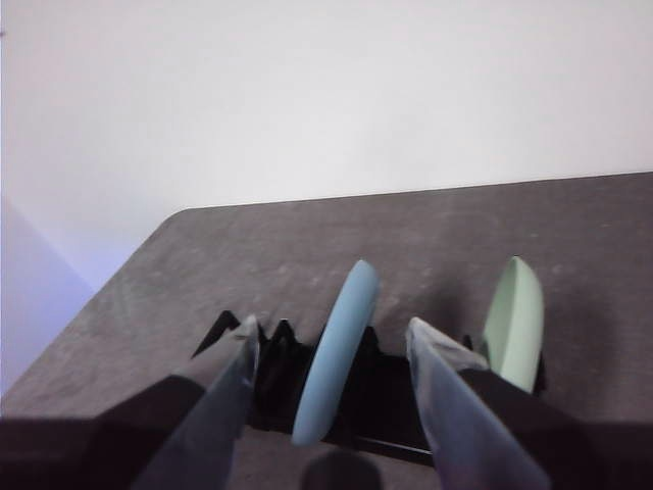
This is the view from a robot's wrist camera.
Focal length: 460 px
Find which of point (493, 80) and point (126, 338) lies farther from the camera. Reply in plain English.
Point (126, 338), by depth.

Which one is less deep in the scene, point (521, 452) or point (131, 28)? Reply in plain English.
The nearer one is point (521, 452).

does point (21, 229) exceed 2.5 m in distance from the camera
no

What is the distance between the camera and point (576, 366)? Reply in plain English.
0.479 m, roughly.

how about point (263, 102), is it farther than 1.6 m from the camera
no

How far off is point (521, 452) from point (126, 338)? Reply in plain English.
It comes to 0.829 m.

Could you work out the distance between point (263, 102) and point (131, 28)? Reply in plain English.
About 0.264 m, straight-line.

